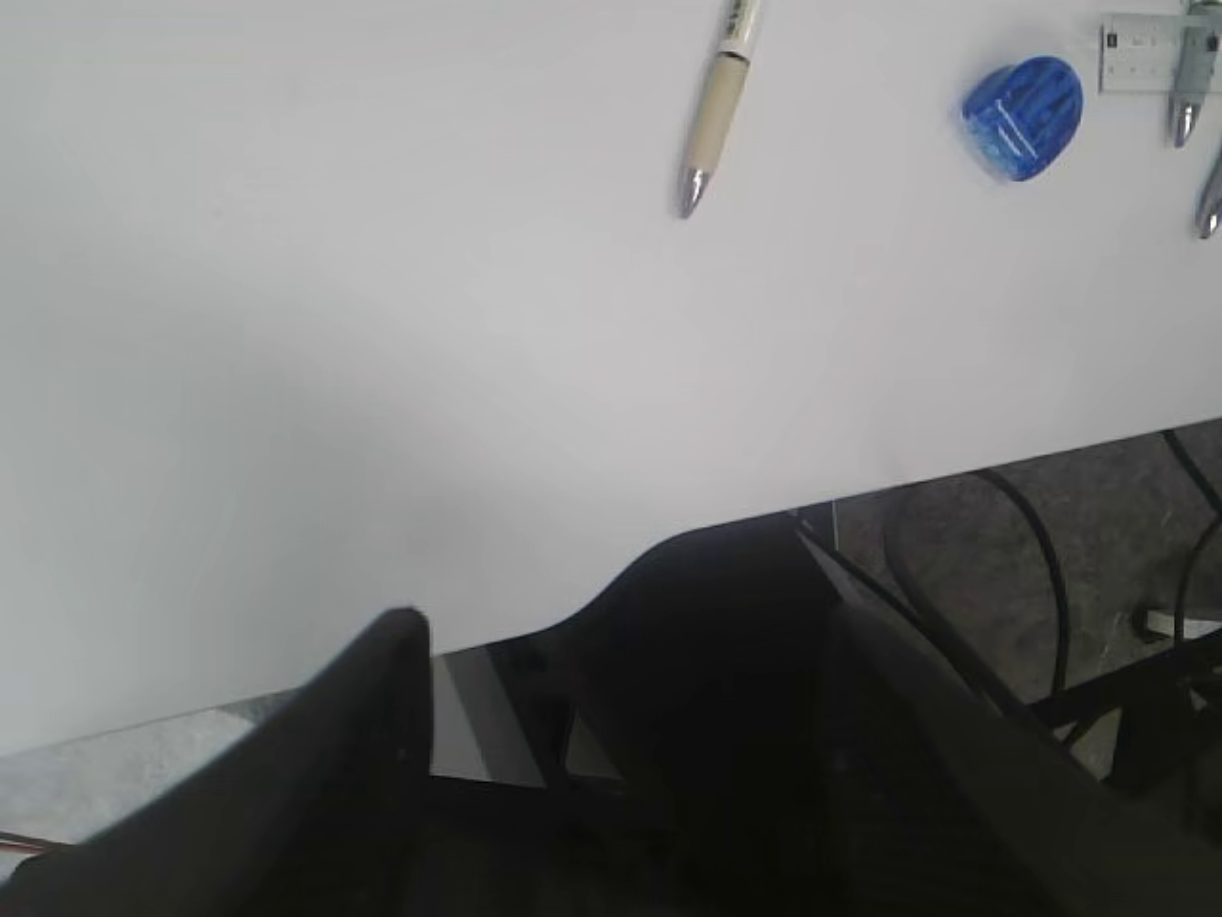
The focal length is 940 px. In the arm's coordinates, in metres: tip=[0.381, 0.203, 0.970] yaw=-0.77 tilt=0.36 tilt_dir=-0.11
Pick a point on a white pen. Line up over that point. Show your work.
White pen: at (728, 77)
Spot straight below the gripper: (446, 434)
Error right in the image ≈ 0.094 m
Error up in the image ≈ 0.119 m
Image right, in the arm's axes = (cos(yaw), sin(yaw)) = (cos(-0.77), sin(-0.77)) = (0.718, -0.696)
Image up, in the arm's axes = (-sin(yaw), cos(yaw)) = (0.696, 0.718)
Move = error right × image right + error up × image up = 0.094 × (0.718, -0.696) + 0.119 × (0.696, 0.718) = (0.150, 0.020) m
Goal = tip + move = (0.381, 0.203) + (0.150, 0.020) = (0.531, 0.223) m
Distance to move = √(0.150² + 0.020²) = 0.151 m
Lined up before moving (within 0.02 m)? 0.151 ≥ 0.02, so no
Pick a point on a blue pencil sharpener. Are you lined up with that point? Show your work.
Blue pencil sharpener: at (1024, 113)
Spot straight below the gripper: (446, 434)
Error right in the image ≈ 0.207 m
Error up in the image ≈ 0.113 m
Image right, in the arm's axes = (cos(yaw), sin(yaw)) = (cos(-0.77), sin(-0.77)) = (0.718, -0.696)
Image up, in the arm's axes = (-sin(yaw), cos(yaw)) = (0.696, 0.718)
Move = error right × image right + error up × image up = 0.207 × (0.718, -0.696) + 0.113 × (0.696, 0.718) = (0.227, -0.063) m
Goal = tip + move = (0.381, 0.203) + (0.227, -0.063) = (0.608, 0.140) m
Distance to move = √(0.227² + (-0.063)²) = 0.236 m
Lined up (within 0.02 m)? 0.236 ≥ 0.02, so no
